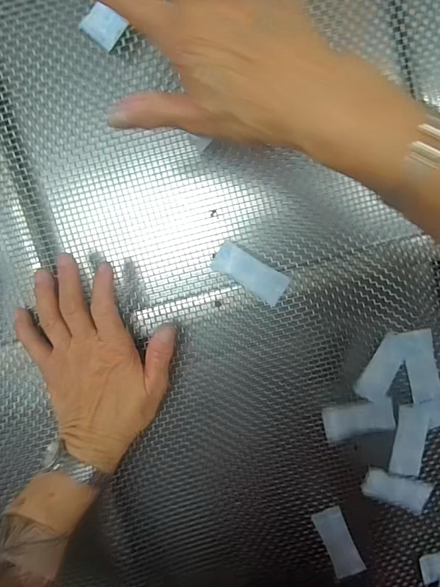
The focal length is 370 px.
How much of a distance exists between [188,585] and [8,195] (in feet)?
1.344

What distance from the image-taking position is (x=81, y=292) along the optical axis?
1.062 ft

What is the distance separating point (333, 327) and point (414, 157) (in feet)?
0.634

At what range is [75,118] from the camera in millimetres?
320

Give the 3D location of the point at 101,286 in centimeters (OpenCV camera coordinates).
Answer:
(-9.7, -0.7, 32.0)

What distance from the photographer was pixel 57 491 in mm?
301

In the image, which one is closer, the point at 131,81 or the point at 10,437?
the point at 131,81

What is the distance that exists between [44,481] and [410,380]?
32.4cm

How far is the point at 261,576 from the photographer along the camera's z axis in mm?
389

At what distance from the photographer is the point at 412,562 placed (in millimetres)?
374

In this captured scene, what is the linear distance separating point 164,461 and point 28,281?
21.0cm

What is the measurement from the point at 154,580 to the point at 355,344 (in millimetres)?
303

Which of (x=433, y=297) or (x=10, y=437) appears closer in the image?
(x=433, y=297)

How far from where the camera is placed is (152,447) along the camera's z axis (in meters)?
0.372

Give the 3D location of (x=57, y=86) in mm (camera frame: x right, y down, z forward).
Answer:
(-136, -175, 317)

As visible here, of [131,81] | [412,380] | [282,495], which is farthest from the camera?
[282,495]

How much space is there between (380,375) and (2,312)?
13.87 inches

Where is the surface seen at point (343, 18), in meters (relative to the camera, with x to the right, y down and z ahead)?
(0.106, -0.236, 0.298)

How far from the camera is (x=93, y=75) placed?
1.026ft

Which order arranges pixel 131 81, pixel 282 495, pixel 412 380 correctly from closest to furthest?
pixel 131 81, pixel 412 380, pixel 282 495

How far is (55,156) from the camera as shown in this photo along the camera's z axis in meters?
0.327

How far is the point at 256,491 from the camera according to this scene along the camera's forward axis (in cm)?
38.4

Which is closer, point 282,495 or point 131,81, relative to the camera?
point 131,81
